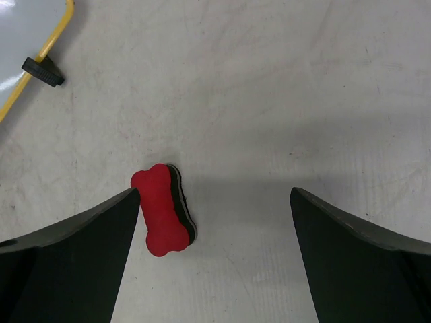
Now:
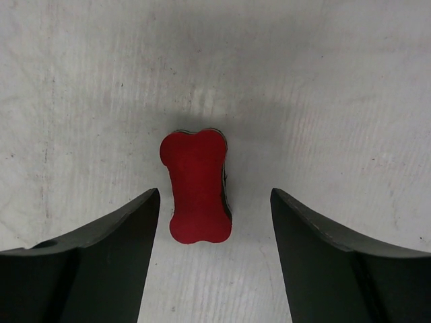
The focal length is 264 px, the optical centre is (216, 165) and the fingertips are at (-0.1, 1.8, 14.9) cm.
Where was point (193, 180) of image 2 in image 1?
[154, 202]
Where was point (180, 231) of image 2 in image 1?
[153, 246]
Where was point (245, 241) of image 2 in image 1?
[213, 251]
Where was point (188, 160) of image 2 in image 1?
[148, 188]
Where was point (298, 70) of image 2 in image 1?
[212, 108]
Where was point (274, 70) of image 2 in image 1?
[197, 113]
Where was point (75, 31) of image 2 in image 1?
[85, 130]
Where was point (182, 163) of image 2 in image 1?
[144, 191]
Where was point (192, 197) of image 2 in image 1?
[156, 215]
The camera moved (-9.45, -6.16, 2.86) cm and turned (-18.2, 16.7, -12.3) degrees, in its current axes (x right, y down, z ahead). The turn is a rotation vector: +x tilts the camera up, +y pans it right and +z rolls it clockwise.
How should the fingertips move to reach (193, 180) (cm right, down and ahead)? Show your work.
Same point in image 1: (154, 202)
Lens distortion: small
With the camera's turn undone = (154, 202) rotated by (18.2, -16.7, 12.3) degrees = (64, 91)
Parallax in x = 64 - 193 = -129 px
Pixels from centre = 64 - 216 = -152 px
Depth = (focal length * move right - pixels from centre * move ahead) / parallax = (264 * (-9.45) - (-152) * 2.86) / (-129) = (-2494.8 - (-434.72)) / (-129) = -2060.08 / (-129) = 16.0 cm
Right of the camera = (x - centre x) * depth / focal length = (193 - 216) * 16.0 / 264 = -1.4 cm
Down from the camera = (y - centre y) * depth / focal length = (180 - 165) * 16.0 / 264 = 0.9 cm
From the fingertips = (right, down, depth) - fingertips = (-1.4, 0.9, 16.0) - (-0.1, 1.8, 14.9) = (-1.3, -0.9, 1.1) cm
Between the fingers? maybe
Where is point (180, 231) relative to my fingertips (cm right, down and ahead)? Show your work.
Same point in image 1: (153, 246)
Lens distortion: small
With the camera's turn undone = (153, 246) rotated by (18.2, -16.7, 12.3) degrees = (59, 139)
Parallax in x = 59 - 180 = -121 px
Pixels from centre = 59 - 216 = -157 px
Depth = (focal length * move right - pixels from centre * move ahead) / parallax = (264 * (-9.45) - (-157) * 2.86) / (-121) = (-2494.8 - (-449.02)) / (-121) = -2045.78 / (-121) = 16.9 cm
Right of the camera = (x - centre x) * depth / focal length = (180 - 216) * 16.9 / 264 = -2.3 cm
Down from the camera = (y - centre y) * depth / focal length = (231 - 165) * 16.9 / 264 = 4.2 cm
From the fingertips = (right, down, depth) - fingertips = (-2.3, 4.2, 16.9) - (-0.1, 1.8, 14.9) = (-2.2, 2.4, 2.0) cm
Between the fingers? no
